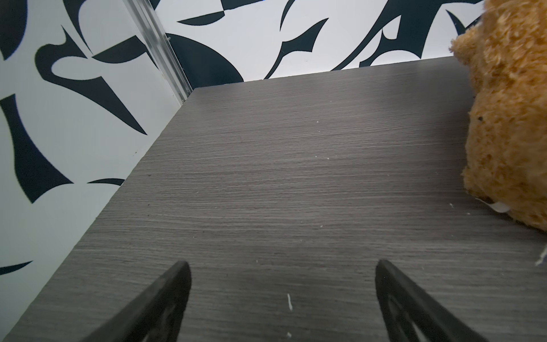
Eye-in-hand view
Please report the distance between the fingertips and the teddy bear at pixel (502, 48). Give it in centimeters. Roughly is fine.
20
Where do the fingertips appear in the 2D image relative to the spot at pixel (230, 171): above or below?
below
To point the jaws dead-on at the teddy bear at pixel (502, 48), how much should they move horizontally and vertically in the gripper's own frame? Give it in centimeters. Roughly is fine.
right: 15, up: 10
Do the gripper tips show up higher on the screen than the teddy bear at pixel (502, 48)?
no
